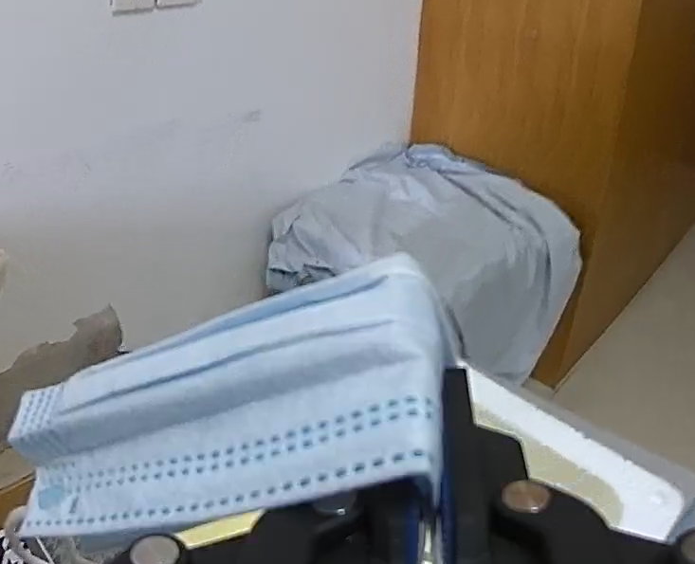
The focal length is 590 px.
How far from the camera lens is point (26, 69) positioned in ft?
2.67

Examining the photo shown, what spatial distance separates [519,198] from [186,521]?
1334mm

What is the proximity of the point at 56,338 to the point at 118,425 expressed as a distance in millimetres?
1116

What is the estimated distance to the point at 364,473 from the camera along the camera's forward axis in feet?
0.26

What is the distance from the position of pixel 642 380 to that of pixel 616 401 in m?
0.14

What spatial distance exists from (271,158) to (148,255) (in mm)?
353

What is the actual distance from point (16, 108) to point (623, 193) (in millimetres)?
1377

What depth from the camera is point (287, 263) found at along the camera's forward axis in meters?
1.28

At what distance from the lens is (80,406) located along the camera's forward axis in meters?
0.10

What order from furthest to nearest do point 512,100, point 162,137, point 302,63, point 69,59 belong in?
1. point 512,100
2. point 302,63
3. point 162,137
4. point 69,59

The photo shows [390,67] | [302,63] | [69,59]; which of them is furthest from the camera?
[390,67]

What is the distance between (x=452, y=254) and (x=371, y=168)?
429 millimetres

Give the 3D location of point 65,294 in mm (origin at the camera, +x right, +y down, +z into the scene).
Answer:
(-555, 33, 1048)

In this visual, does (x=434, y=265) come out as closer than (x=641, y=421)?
Yes

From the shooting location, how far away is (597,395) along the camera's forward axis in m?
1.54

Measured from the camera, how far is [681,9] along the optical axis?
1217 millimetres

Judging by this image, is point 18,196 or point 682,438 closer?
point 18,196

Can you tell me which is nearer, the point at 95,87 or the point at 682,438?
the point at 95,87

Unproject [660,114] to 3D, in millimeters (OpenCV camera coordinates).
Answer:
(852, -455, 1381)

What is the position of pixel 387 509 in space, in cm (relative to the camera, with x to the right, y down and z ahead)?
(0.5, 3.3, 7.9)

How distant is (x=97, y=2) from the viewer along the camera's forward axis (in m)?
0.84

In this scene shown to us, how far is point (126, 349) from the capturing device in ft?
3.95

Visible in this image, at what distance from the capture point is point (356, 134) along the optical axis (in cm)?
143.9
